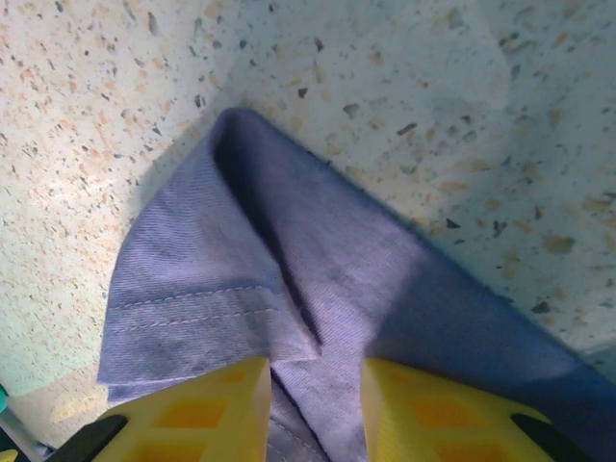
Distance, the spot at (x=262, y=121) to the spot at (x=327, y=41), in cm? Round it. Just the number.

2

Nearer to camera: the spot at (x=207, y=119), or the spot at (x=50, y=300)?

spot at (x=207, y=119)

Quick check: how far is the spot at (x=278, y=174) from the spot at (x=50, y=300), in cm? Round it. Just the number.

17

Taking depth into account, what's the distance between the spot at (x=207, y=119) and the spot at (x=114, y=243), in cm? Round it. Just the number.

7

